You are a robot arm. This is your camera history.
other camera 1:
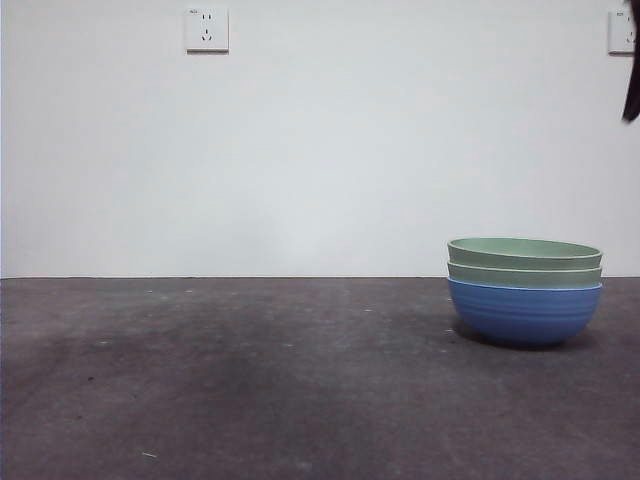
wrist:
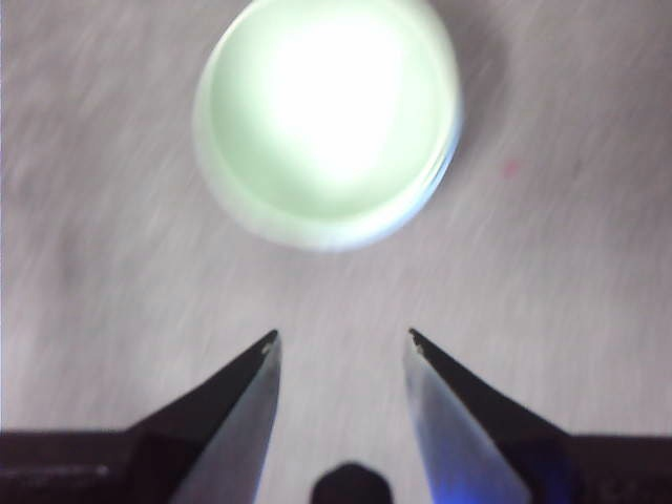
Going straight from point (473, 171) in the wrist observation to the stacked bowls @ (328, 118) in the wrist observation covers 9.9 cm.
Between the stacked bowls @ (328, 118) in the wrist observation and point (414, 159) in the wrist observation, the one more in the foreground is point (414, 159) in the wrist observation.
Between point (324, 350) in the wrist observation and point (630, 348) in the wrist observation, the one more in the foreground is point (630, 348) in the wrist observation.
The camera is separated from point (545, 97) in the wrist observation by 29.1 cm.
